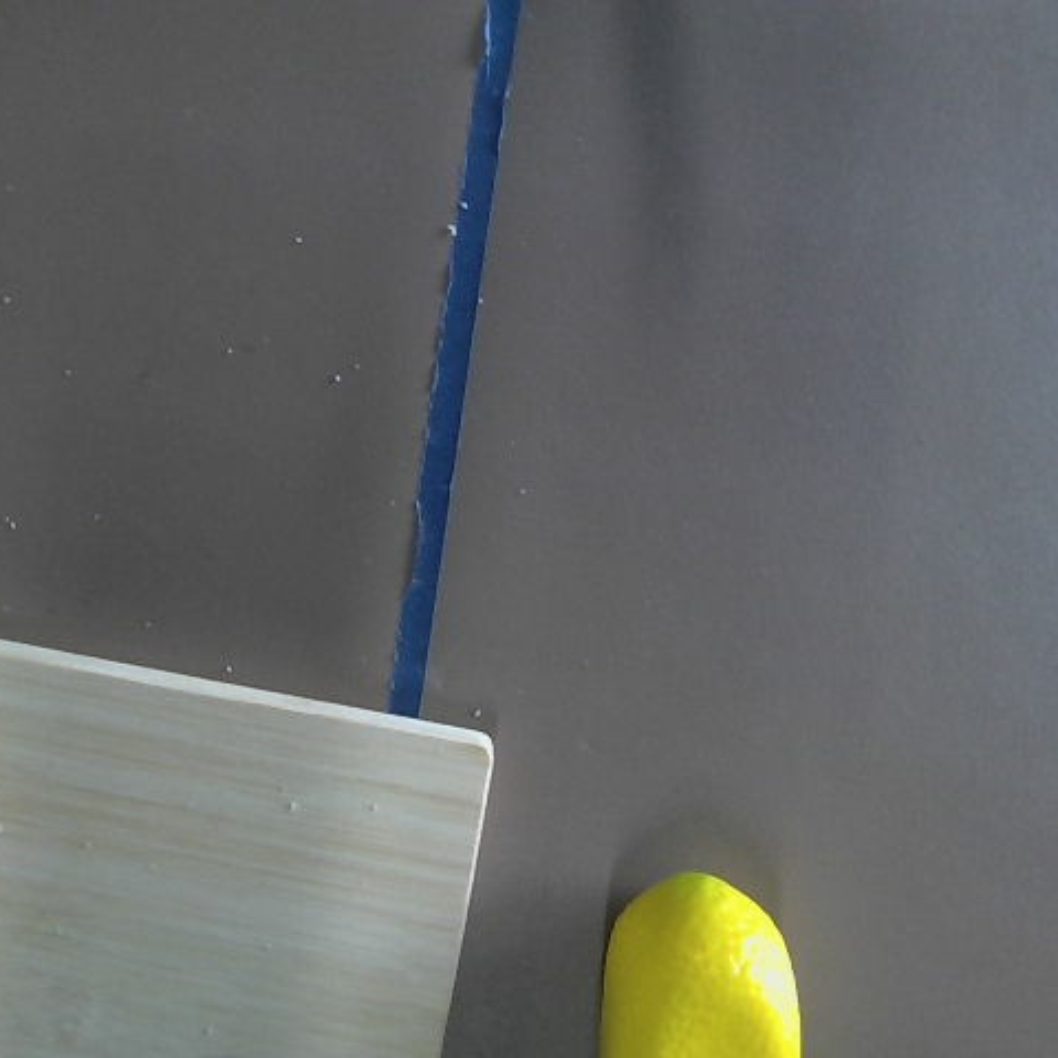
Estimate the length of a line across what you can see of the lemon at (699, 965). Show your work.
Actual span ~ 5.1 cm
Endpoints: (607, 965), (790, 965)
Apparent span = 790 - 607 = 183 px
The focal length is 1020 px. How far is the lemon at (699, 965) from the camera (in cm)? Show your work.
Distance = focal length * actual span / apparent span = 1020 * 5.1 / 183 = 28.4 cm
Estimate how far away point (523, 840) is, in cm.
31.6
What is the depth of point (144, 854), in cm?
30.8
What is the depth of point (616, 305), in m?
0.310
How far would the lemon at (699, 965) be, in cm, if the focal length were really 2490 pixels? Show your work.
Distance = focal length * actual span / apparent span = 2490 * 5.1 / 183 = 69.4 cm
